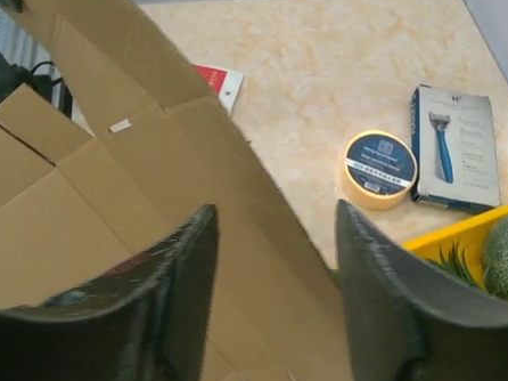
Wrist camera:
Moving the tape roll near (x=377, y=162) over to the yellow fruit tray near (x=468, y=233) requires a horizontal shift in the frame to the right.
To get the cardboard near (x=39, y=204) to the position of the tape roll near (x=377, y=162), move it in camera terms 0.307 meters to the right, 0.026 meters up and 0.278 meters forward.
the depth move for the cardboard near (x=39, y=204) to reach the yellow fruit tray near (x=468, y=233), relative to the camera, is farther
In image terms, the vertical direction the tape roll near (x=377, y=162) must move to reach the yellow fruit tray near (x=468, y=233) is down.
